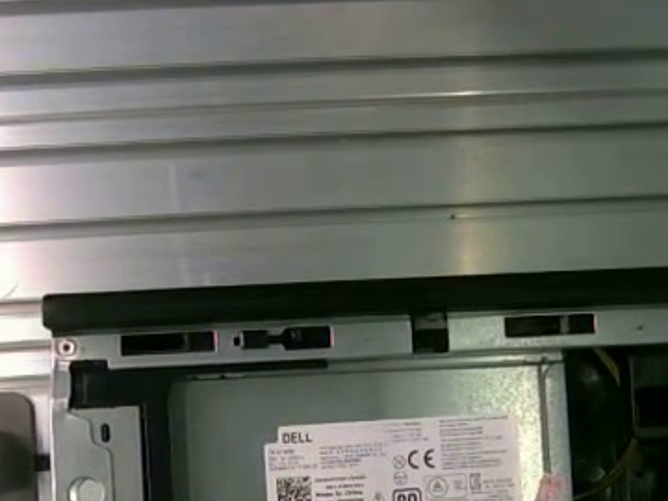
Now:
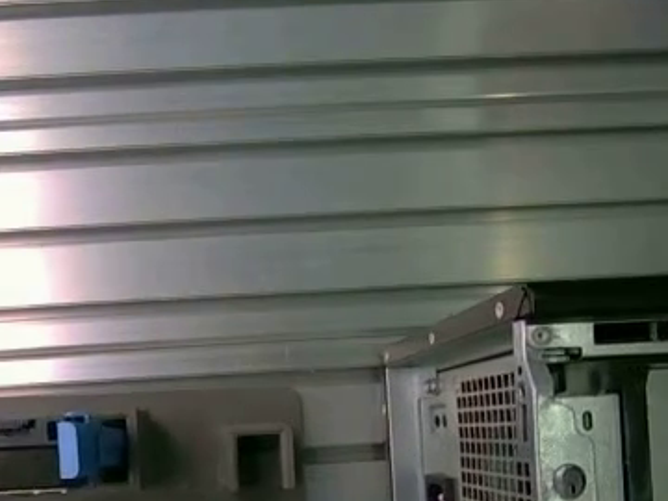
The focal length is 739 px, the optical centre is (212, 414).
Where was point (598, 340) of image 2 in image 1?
[125, 352]
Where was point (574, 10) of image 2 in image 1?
[315, 16]
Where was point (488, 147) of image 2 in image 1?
[227, 153]
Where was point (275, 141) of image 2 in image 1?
[12, 149]
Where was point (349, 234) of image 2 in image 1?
[85, 241]
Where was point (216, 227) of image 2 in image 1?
out of view
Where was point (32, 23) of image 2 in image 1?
out of view
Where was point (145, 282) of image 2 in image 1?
out of view
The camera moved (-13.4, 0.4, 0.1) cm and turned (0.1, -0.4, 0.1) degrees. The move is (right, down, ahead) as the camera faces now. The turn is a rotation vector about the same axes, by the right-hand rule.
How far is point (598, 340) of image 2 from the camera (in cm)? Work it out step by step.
Match in image 1: (125, 352)
Lens distortion: small
Without the rotation = (125, 352) rotated by (-0.1, 0.4, -0.1) degrees = (130, 353)
Shift in x = 130 - 598 = -468 px
Pixels from centre = 130 - 212 = -82 px
Depth = (focal length * move right - pixels from centre * move ahead) / shift = (739 * (-13.4) - (-82) * 0.1) / (-468) = (-9902.6 - (-8.2)) / (-468) = -9894.4 / (-468) = 21.1 cm
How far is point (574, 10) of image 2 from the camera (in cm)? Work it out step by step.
Match in image 1: (315, 16)
Lens distortion: too large to triangulate
Estimated depth ~ 38.2 cm
